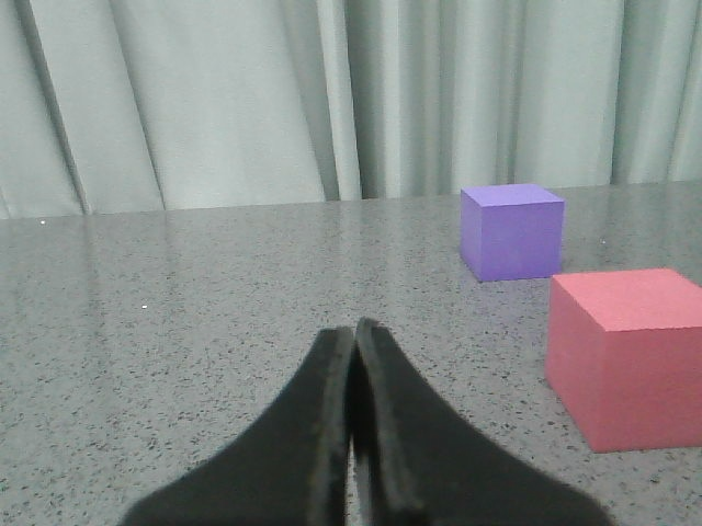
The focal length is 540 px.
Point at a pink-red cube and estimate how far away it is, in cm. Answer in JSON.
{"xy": [631, 355], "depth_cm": 21.7}
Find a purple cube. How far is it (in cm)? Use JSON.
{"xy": [512, 230], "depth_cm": 39.4}
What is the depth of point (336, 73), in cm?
60.6
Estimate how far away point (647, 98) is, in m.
0.63
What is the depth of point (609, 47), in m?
0.61
